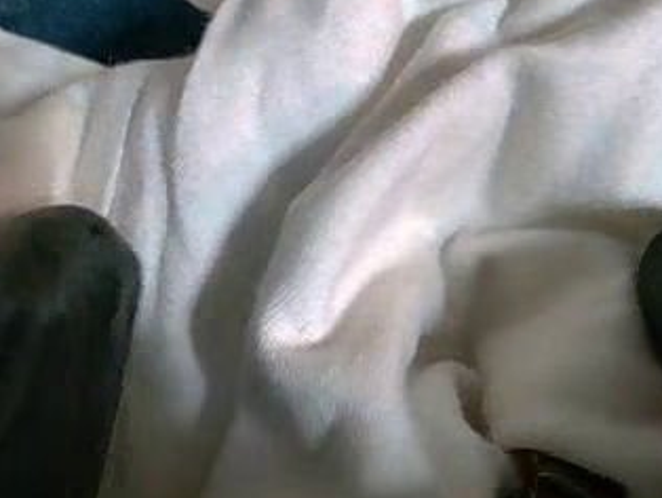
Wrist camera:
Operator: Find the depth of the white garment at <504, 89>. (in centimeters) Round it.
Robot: 10
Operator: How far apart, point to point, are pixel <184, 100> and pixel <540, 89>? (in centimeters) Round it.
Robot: 4
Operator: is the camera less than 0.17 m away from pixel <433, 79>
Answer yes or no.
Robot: Yes
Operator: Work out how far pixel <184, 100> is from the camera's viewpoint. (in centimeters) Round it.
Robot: 11
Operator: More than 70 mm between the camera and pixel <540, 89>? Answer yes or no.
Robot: Yes
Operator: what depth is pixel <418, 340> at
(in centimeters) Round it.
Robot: 10
